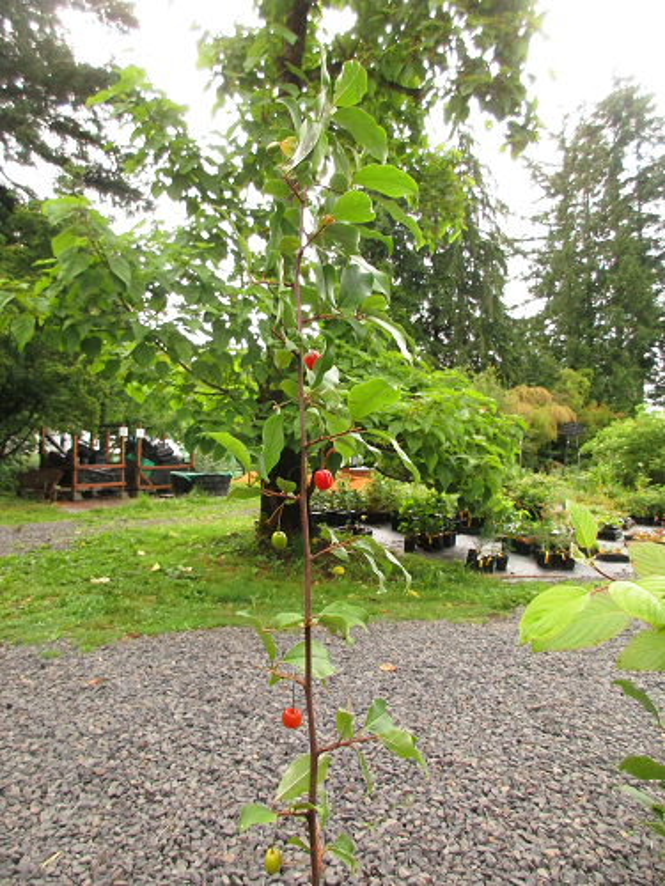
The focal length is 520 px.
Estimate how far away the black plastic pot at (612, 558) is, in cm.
544.1
